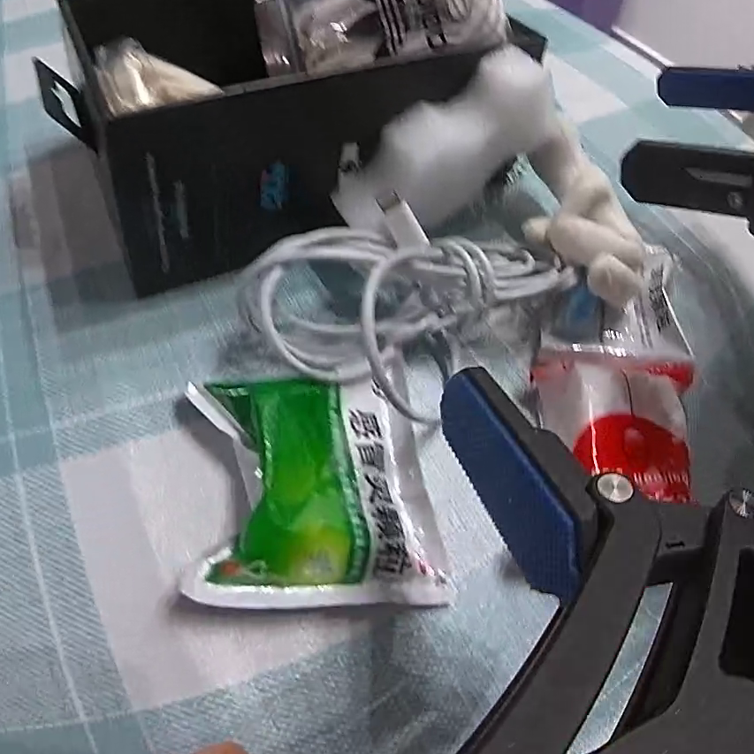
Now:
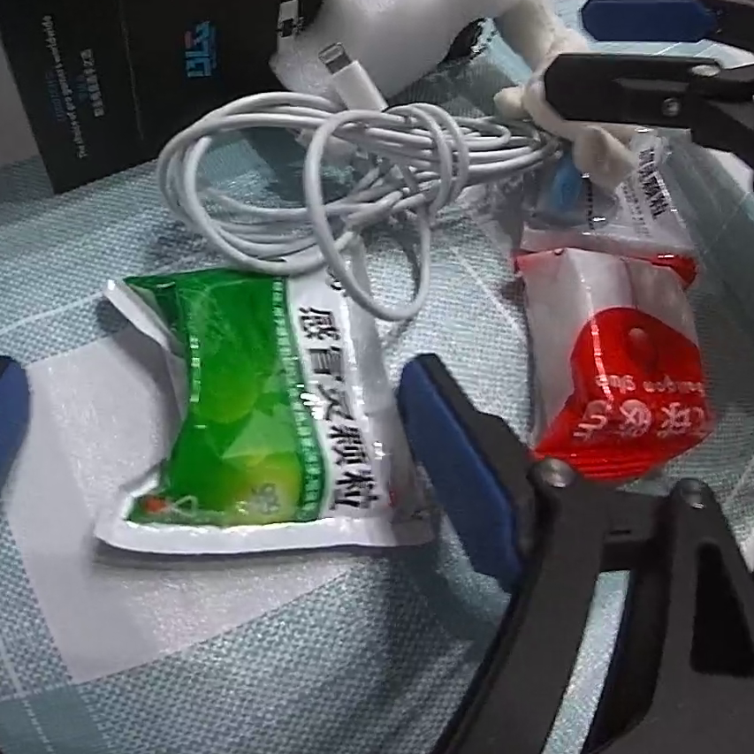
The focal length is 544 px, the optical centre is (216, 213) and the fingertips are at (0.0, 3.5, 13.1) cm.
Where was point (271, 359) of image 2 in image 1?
[326, 452]
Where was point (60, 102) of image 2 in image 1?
[152, 224]
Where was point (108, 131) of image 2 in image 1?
[190, 250]
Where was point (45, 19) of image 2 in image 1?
[147, 156]
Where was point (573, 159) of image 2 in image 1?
[587, 284]
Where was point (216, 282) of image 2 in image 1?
[284, 390]
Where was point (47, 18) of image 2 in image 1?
[149, 154]
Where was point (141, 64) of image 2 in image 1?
[224, 197]
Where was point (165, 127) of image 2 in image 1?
[240, 250]
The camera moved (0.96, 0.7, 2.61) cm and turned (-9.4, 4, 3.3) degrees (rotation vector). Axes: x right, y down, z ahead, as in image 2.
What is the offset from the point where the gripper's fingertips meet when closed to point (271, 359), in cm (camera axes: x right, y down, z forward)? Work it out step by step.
Match in image 1: (326, 452)
Lens distortion: too large to triangulate
Depth by eye ≈ 11.1 cm
Right of the camera = (x - centre x) * depth / focal length = (271 - 216) * 11.1 / 544 = 1.1 cm
Down from the camera = (y - centre y) * depth / focal length = (359 - 213) * 11.1 / 544 = 3.0 cm
From the fingertips = (right, down, depth) - fingertips = (1.1, 3.0, 11.1) - (0.0, 3.5, 13.1) = (1.1, -0.5, -2.0) cm
If I closed now, would that point be between the fingertips? yes
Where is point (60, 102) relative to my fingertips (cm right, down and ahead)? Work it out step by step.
Match in image 1: (152, 224)
Lens distortion: too large to triangulate
Depth by eye ≈ 13.7 cm
Right of the camera ≈ -4.1 cm
Down from the camera ≈ -2.9 cm
From the fingertips = (right, down, depth) - fingertips = (-4.1, -2.9, 13.7) - (0.0, 3.5, 13.1) = (-4.1, -6.4, 0.6) cm
If I closed now, would that point be between the fingertips? no
